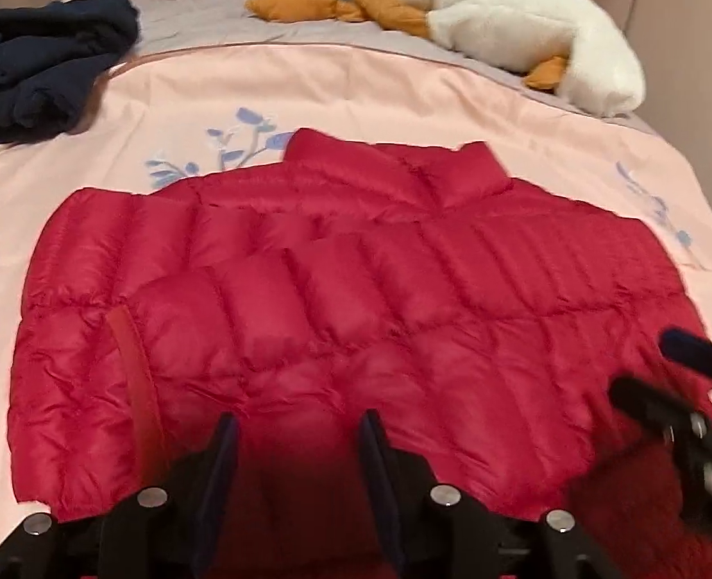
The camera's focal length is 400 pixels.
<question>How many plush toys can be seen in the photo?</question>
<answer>One plush toy</answer>
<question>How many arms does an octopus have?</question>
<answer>An octopus has eight arms.</answer>
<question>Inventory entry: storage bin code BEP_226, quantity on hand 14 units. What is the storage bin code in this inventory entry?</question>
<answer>The storage bin code is BEP_226.</answer>
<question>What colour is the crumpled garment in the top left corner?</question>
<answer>Dark navy blue</answer>
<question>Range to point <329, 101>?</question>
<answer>461 millimeters</answer>
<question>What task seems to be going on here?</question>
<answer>A puffer jacket is being folded on a bed.</answer>
